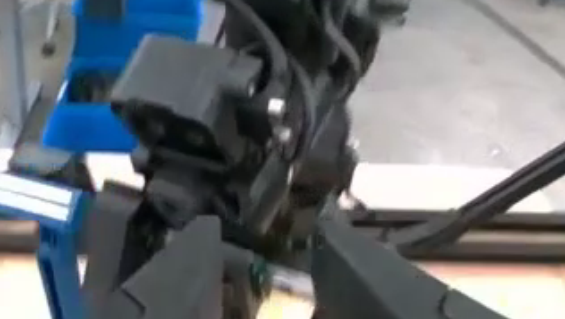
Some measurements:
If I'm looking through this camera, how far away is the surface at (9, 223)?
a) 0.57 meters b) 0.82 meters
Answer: a
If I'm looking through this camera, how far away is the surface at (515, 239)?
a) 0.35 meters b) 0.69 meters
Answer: b
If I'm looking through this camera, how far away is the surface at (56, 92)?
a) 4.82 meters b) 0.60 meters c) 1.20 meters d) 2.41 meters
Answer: d
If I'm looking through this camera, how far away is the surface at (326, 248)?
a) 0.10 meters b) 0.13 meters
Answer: a
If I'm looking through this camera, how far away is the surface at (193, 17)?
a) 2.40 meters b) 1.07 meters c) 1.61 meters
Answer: a
